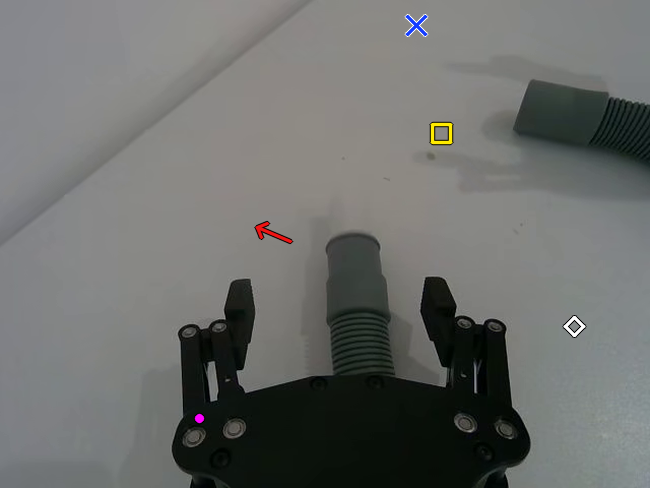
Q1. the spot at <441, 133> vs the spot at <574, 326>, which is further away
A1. the spot at <441, 133>

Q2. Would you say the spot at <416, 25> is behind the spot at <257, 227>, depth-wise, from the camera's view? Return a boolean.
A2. true

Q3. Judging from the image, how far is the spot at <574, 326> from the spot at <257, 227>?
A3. 14.9 centimeters

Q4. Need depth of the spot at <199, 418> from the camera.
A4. 9.7 centimeters

